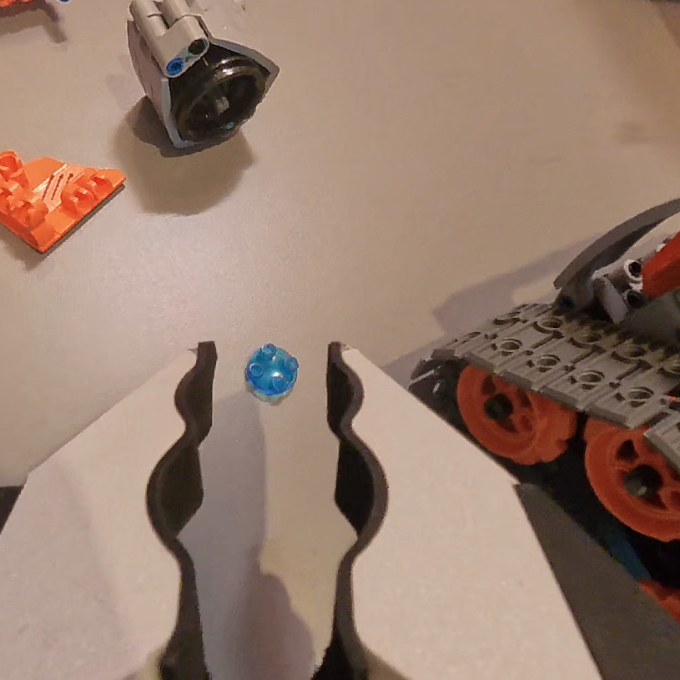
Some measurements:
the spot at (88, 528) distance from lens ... 8.0 cm
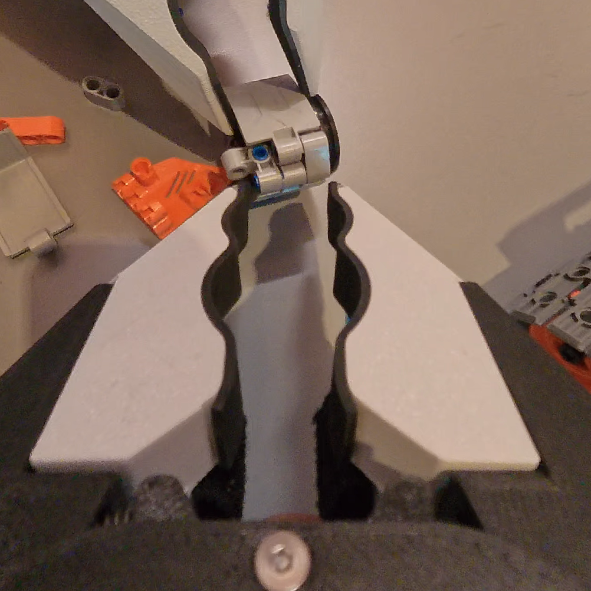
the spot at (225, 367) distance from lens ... 7.8 cm
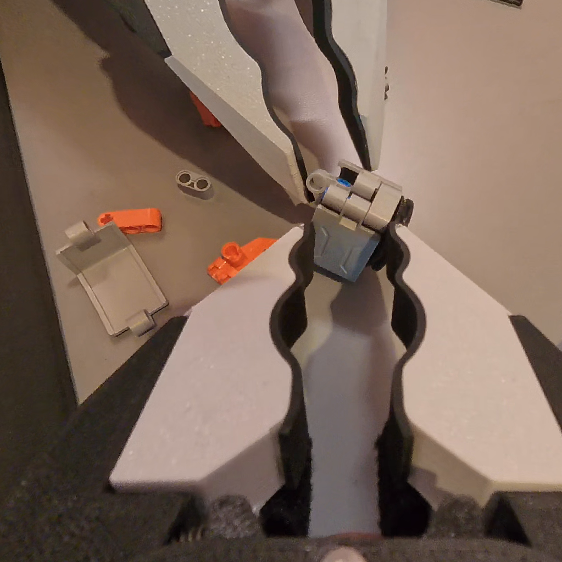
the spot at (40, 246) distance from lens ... 20.0 cm
